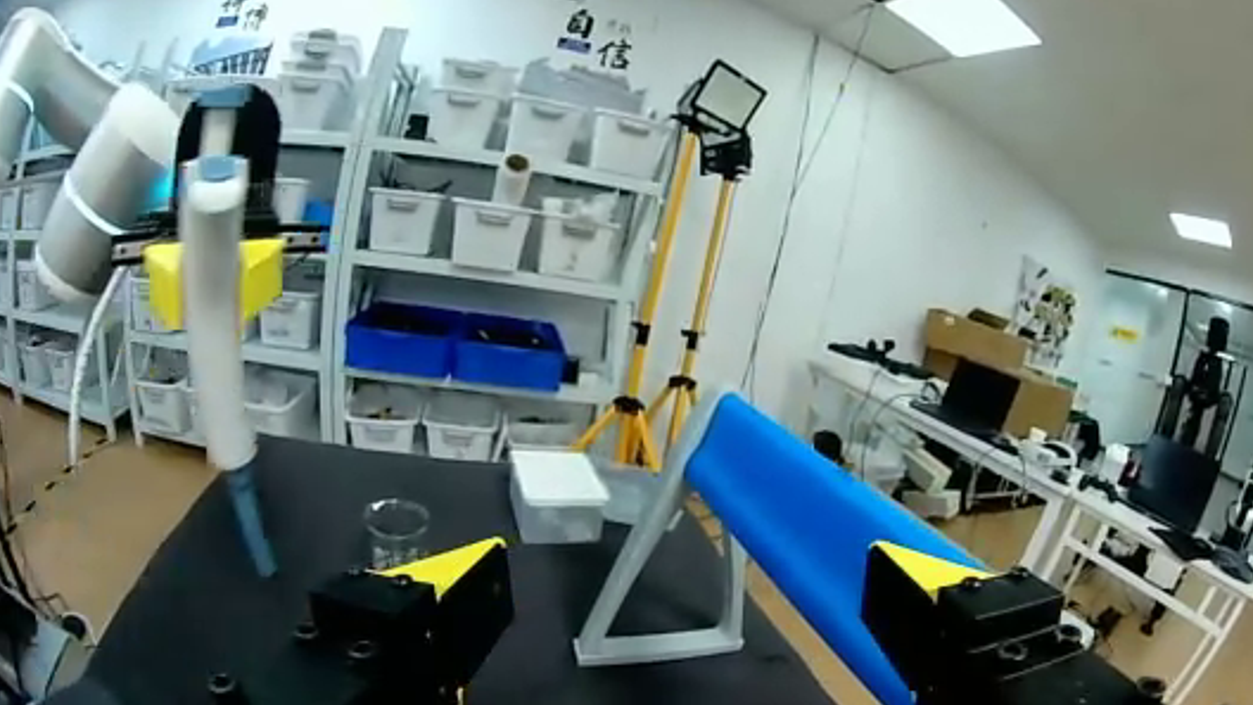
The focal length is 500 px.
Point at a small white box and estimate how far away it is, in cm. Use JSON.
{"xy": [556, 492], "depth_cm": 56.1}
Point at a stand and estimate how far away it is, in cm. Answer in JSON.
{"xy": [791, 521], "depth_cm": 25.1}
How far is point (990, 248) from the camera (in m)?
3.306
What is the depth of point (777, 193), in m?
2.537
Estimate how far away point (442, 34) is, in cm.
172.4
